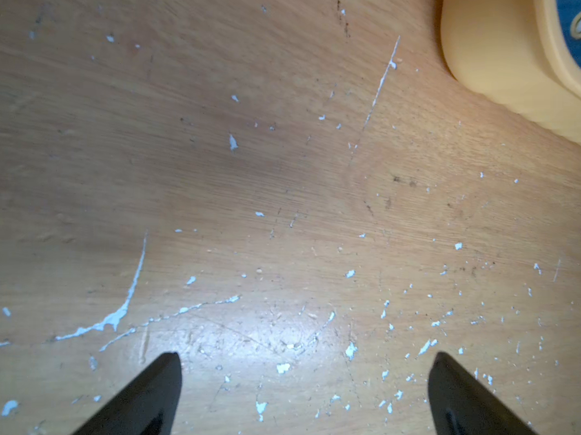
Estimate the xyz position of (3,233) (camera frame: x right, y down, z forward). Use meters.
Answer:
(-0.119, 0.006, 0.115)

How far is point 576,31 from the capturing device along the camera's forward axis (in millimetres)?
209

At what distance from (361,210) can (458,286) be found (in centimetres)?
12.3

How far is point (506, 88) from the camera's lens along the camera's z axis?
0.161 meters

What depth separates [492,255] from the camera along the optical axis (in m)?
0.247

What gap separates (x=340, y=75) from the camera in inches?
6.39

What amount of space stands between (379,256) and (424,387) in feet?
0.420

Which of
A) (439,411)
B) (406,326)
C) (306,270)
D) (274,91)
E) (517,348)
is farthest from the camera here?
(517,348)

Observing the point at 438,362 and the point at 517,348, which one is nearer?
the point at 438,362

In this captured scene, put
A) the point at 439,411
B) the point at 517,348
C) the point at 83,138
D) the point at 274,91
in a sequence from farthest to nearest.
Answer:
the point at 517,348
the point at 274,91
the point at 83,138
the point at 439,411

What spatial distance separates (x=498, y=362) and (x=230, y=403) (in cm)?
26.9

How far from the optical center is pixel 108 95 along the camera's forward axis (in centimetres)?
12.1

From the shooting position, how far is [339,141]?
16.8cm

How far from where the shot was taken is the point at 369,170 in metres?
0.181

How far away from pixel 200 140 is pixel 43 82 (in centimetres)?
6.4

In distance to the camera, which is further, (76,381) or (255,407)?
(255,407)

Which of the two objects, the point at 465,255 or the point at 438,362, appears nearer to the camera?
the point at 438,362

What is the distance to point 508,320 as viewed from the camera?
27.2 centimetres

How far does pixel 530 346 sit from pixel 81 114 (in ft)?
1.401

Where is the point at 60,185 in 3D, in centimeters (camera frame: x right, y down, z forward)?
(-10.0, -1.3, 12.0)

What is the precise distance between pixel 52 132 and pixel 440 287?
265mm

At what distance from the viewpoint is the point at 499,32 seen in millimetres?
140

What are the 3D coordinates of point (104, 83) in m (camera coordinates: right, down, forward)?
(-0.082, -0.055, 0.120)
